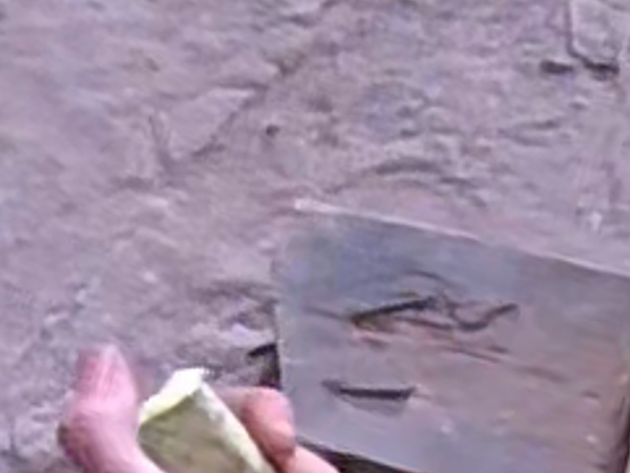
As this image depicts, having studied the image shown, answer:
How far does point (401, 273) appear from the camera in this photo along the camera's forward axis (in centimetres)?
66.4

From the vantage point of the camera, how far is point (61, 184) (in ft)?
2.54

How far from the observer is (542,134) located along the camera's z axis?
0.80 meters

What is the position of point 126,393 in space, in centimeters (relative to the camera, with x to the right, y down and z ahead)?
(-5.1, 4.3, 42.5)

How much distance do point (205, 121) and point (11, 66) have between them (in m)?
0.10

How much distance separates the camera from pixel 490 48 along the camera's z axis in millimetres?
822

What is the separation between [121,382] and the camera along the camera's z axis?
0.43m

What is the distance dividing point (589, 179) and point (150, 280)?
0.732 feet

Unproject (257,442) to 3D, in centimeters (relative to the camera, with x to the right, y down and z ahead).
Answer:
(-1.6, 5.8, 43.9)

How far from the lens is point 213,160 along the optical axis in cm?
79.2

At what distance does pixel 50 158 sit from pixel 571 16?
0.923 ft

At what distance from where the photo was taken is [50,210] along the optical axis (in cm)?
76.8

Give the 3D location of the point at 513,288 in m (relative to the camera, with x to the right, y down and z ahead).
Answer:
(0.084, 0.022, 0.658)

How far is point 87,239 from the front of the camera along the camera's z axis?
0.76 meters

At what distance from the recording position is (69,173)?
77.9 cm

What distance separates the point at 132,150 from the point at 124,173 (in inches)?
0.55
